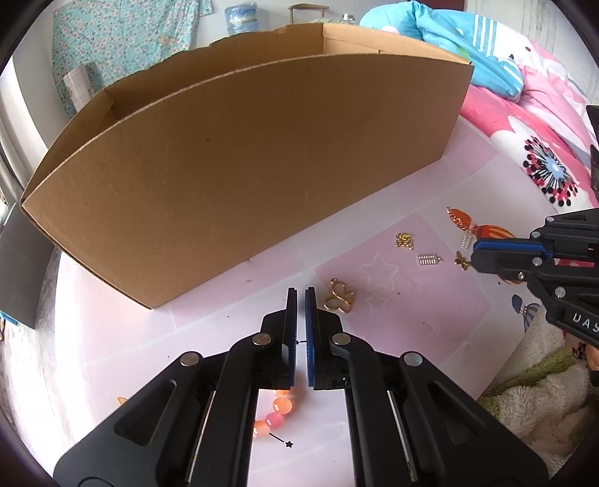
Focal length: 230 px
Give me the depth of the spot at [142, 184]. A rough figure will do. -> 3 inches.
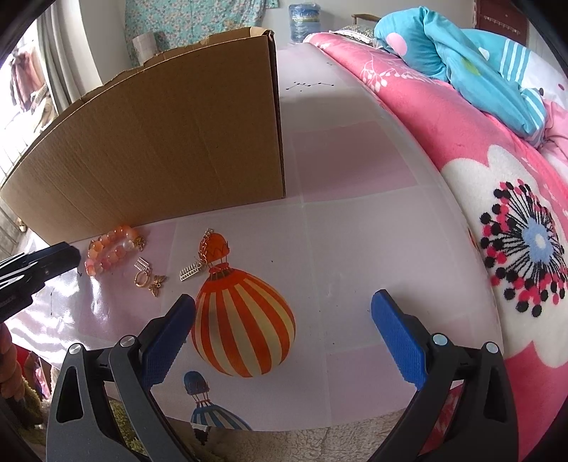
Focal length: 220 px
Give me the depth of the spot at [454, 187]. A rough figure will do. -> 6 inches.
